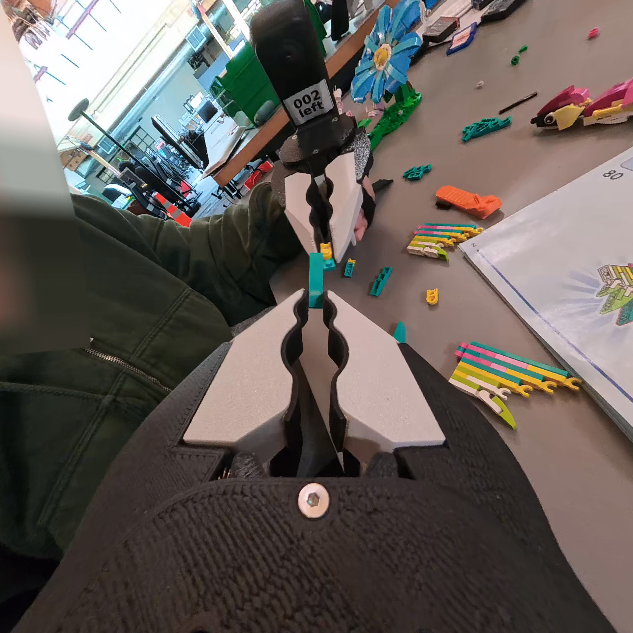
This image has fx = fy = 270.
What is the distance between the camera and the spot at (x=127, y=57)? I need it in m. Format: JSON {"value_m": 4.30}
Find out if the spot at (x=342, y=29) is farther than 1 m from the camera
Format: JSON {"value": false}
How far from the camera would you say the spot at (x=101, y=69) is? I need it in m. Format: JSON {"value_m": 4.24}
What's the distance to the spot at (x=252, y=328) from the camera position? I need it in m. Format: JSON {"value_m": 0.10}
How far away does the spot at (x=71, y=139) sit from the point where this was shot? I need it in m. Format: JSON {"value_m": 4.55}
What is the direct line distance between the spot at (x=101, y=69) and the spot at (x=127, y=57)? I need it in m. Format: JSON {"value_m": 0.44}
Estimate the camera's range to the spot at (x=132, y=79). I need it in m. Format: JSON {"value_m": 4.43}
